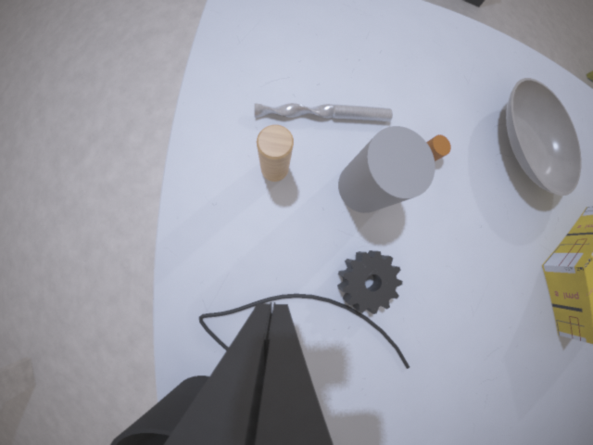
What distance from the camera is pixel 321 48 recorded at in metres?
0.240

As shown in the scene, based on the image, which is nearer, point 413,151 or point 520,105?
point 413,151

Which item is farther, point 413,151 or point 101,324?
point 101,324

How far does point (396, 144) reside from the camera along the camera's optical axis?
0.156 m

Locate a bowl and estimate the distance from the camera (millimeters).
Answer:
(543,137), 252 millimeters

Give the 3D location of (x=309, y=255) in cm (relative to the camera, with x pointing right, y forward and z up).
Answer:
(1.0, 22.4, -2.6)

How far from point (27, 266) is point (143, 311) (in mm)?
619

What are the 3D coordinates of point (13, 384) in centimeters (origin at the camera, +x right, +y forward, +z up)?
(-118.0, 64.9, -67.4)

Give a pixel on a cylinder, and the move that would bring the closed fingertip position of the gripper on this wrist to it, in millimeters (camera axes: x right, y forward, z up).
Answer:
(387, 171), offset (62, 20, 75)

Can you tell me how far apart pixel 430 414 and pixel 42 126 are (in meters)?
1.554

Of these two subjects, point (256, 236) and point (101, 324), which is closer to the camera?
point (256, 236)

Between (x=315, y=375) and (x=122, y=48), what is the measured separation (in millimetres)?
1372

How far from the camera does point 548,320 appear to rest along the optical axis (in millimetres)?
240

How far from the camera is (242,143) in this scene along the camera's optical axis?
0.227m

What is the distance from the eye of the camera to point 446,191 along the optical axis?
238 mm

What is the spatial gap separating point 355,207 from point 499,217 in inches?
6.34

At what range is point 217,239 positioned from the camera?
0.721 feet

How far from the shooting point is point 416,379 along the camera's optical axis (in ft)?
0.732

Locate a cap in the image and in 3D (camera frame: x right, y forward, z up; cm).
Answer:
[439,146], at (12.0, 21.7, 6.3)

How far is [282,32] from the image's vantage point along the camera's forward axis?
23.8cm

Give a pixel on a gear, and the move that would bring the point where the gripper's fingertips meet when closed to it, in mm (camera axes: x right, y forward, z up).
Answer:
(378, 286), offset (74, 77, -3)
